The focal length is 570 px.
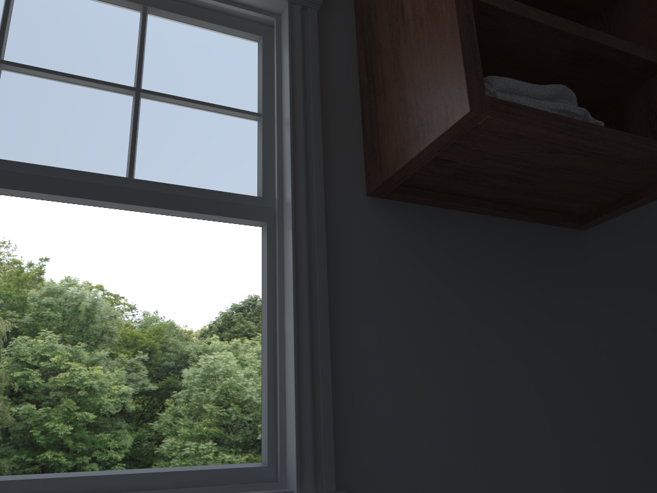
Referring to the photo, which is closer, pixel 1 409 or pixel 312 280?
pixel 312 280

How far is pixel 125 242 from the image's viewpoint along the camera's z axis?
45.4ft

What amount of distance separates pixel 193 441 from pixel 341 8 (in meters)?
12.4

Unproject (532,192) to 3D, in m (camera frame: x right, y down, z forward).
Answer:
(0.46, -0.12, 1.29)

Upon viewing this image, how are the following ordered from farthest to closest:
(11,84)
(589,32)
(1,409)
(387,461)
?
(1,409)
(11,84)
(589,32)
(387,461)

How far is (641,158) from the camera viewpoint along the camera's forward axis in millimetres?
1110

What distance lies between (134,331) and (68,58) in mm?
11055

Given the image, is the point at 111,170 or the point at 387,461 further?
the point at 111,170

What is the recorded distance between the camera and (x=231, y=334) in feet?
44.6

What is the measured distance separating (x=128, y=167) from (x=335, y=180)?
42 cm

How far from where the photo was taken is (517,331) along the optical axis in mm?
1287

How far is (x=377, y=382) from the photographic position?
43.3 inches

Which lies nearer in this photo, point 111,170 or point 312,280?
point 312,280

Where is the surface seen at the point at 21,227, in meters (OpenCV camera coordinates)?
(-7.00, -0.43, 12.98)

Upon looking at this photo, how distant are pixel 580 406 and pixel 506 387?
8.4 inches

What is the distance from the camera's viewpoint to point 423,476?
108 centimetres

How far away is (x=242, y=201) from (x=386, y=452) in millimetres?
568

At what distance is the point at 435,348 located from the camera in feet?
3.87

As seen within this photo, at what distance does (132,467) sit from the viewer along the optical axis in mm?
11854

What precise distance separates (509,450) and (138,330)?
12.9 m

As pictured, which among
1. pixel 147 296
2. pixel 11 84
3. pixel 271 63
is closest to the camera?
pixel 271 63

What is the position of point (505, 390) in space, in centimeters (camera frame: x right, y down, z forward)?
(38, 31, 122)

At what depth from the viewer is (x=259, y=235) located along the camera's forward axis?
48.4 feet
